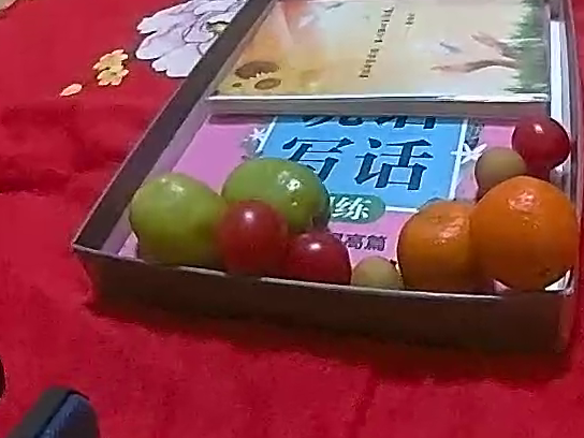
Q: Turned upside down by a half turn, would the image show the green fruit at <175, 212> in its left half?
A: No
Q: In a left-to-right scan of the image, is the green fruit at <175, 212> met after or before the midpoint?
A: Before
